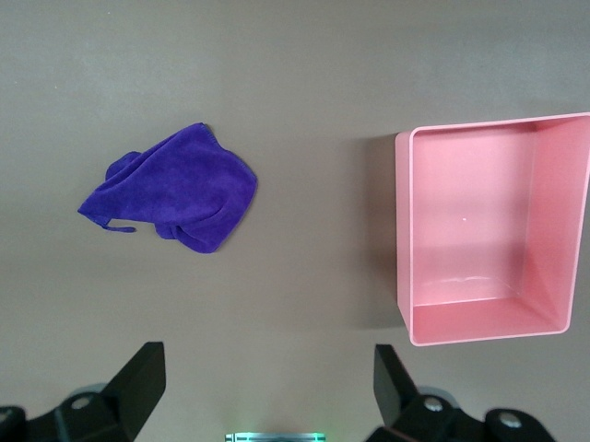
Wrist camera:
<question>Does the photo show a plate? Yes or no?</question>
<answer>No.</answer>
<question>Sideways, where's the cloth at x=175, y=188 compared to the fingertips?</question>
<answer>Left by 17.5 cm.</answer>
